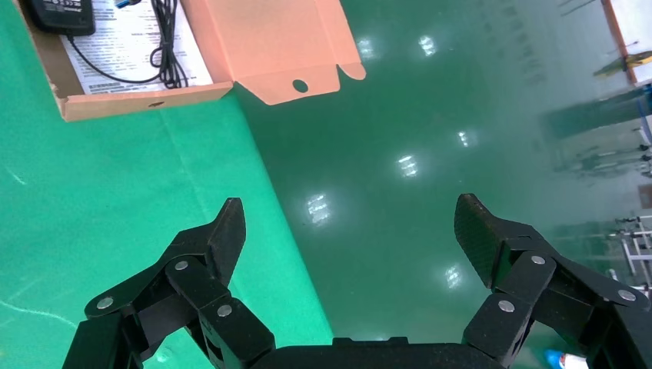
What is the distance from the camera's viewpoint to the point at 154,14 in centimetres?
42.8

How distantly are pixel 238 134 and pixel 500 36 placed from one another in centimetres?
91.3

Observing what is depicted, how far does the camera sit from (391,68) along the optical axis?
2.118ft

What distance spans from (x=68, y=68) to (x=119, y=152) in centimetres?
10.1

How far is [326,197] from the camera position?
529 mm

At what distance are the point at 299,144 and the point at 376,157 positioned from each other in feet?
0.498

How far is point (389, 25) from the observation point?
66.9 centimetres

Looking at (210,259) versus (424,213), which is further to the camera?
(424,213)

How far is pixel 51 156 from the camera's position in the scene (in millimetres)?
335

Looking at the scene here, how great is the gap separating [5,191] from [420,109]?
2.092ft

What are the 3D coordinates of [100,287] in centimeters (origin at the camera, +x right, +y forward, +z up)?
(-23.3, 34.0, -10.1)

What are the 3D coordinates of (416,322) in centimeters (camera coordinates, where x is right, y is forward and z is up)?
(16.0, 60.6, -24.4)

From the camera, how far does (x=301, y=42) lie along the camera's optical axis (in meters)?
0.488

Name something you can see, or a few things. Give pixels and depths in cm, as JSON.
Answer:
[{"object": "box", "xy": [138, 98], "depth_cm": 35.7}]

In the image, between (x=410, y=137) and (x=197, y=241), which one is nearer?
(x=197, y=241)

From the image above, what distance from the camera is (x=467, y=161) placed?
0.761 meters

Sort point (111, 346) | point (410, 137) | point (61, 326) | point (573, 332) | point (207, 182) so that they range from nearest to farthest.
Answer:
point (111, 346)
point (573, 332)
point (61, 326)
point (207, 182)
point (410, 137)

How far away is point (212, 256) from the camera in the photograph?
0.111m
